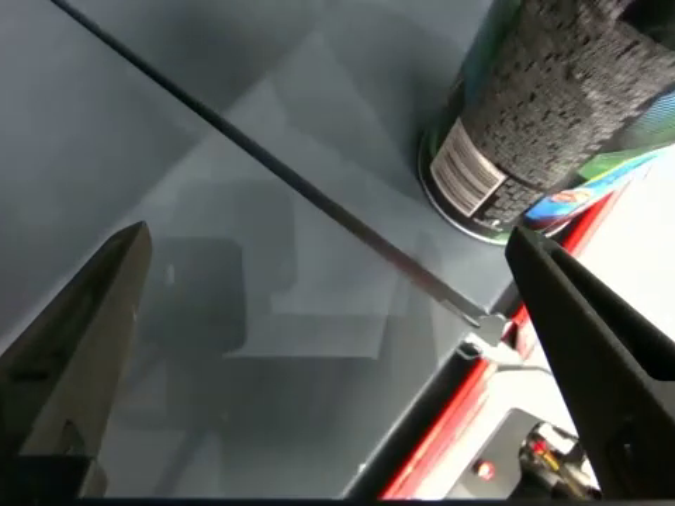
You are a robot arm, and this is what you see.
When you look at this photo, can you tell me which of the two, the spot at pixel column 525, row 37 or the spot at pixel column 411, row 33, is positioned farther away from the camera that took it?

The more distant is the spot at pixel column 411, row 33.

When you look at this photo, can you tell me which of the two, the spot at pixel column 4, row 27 or the spot at pixel column 72, row 447, is positioned farther away from the camera that took it?

The more distant is the spot at pixel column 4, row 27.

When you look at this photo, can you tell me which of the two, the spot at pixel column 165, row 28 or the spot at pixel column 197, row 391, is positioned farther away from the camera that took it?

The more distant is the spot at pixel column 165, row 28.

Can you tell how far the spot at pixel column 466, row 409 is from the camera? I need it in centimetres.

Looks like 17.2 centimeters.

what is distance between the spot at pixel column 411, row 33 and the spot at pixel column 525, row 37
I need it in centimetres.

It's about 11.8 centimeters.

